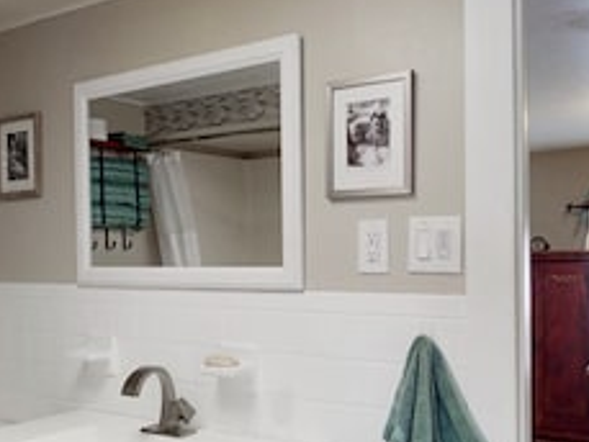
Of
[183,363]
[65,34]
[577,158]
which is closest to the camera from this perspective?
[183,363]

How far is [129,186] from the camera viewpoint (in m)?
2.09

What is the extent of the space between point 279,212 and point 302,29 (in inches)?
19.2

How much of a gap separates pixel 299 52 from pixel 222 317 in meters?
0.76

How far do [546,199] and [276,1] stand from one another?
3880 millimetres

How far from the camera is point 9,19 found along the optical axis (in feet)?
7.70

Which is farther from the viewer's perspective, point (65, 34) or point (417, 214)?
point (65, 34)

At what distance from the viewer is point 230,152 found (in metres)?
1.87

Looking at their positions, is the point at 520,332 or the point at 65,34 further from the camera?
the point at 65,34

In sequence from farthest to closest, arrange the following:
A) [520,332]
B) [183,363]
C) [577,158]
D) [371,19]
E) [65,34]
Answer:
[577,158]
[65,34]
[183,363]
[371,19]
[520,332]

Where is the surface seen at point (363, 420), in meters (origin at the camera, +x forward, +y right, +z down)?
(1.46, 0.18, 0.50)

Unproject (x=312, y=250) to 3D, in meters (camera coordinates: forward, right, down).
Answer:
(1.59, 0.06, 0.09)

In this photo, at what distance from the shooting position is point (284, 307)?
1.63 metres

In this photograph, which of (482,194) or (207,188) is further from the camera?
(207,188)

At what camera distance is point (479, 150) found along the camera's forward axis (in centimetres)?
132

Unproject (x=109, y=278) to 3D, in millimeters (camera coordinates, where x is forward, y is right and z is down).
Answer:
(2036, -581, 199)

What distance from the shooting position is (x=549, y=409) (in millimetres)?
4046

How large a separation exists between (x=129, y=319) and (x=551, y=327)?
3.17m

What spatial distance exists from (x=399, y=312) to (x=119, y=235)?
106 centimetres

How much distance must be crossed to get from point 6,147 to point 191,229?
0.86m

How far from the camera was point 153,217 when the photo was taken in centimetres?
203

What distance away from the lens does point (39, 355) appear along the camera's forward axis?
220 cm

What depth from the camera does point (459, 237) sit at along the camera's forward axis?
1.34m
